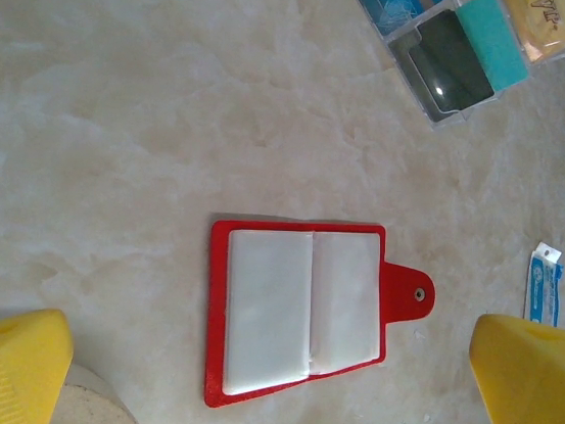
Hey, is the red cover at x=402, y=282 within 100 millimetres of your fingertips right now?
no

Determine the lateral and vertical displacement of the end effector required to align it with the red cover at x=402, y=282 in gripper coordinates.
right: 103 millimetres / down: 133 millimetres

